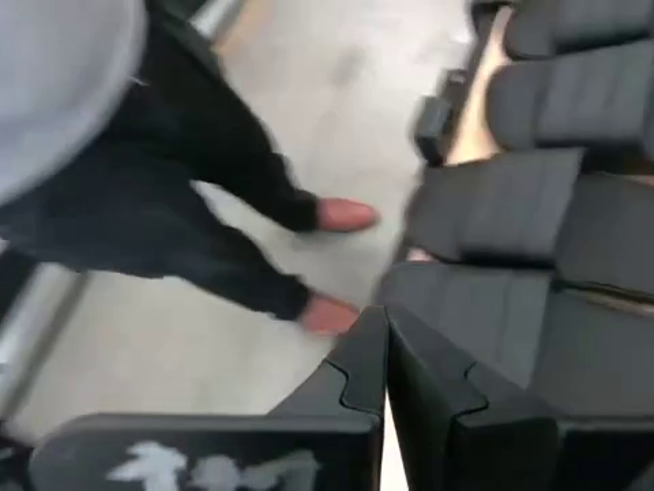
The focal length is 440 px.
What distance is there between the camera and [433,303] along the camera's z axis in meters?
0.344

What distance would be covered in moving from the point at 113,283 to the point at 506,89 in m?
1.833

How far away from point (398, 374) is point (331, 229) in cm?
130.7

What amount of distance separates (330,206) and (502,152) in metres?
0.986

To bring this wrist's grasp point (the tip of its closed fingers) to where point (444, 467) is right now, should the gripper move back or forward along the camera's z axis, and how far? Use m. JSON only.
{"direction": "back", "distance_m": 0.047}

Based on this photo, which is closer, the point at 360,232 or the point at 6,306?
the point at 360,232

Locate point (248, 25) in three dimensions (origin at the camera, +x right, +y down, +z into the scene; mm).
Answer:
(-380, -1072, 2151)

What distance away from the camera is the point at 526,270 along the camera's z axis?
314 mm

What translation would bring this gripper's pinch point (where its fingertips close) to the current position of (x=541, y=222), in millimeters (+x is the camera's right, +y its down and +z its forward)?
(142, -36, 204)

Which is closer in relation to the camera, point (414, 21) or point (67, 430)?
point (67, 430)

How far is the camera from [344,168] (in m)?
1.560

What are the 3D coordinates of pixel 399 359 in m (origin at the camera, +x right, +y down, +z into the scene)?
(0.014, 0.022, 0.084)

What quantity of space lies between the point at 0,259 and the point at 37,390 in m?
0.561

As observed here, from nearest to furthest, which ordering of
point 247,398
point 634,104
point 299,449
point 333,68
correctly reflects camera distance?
point 299,449, point 634,104, point 247,398, point 333,68

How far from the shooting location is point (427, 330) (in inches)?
3.41

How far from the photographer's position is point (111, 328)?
1770 millimetres

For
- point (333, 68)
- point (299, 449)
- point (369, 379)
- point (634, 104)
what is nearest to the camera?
point (299, 449)

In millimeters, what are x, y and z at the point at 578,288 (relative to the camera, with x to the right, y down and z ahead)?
(191, 33, 326)

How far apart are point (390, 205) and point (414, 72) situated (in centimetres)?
52.8

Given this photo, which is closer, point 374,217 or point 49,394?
point 374,217

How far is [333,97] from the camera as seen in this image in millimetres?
1711

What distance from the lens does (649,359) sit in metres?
0.286

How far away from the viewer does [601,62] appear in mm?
342

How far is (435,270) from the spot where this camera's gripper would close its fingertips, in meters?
0.257

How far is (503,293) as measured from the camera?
1.012ft

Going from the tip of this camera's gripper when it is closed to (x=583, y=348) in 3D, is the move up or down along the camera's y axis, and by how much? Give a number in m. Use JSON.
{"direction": "down", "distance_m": 0.054}

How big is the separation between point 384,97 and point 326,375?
64.62 inches
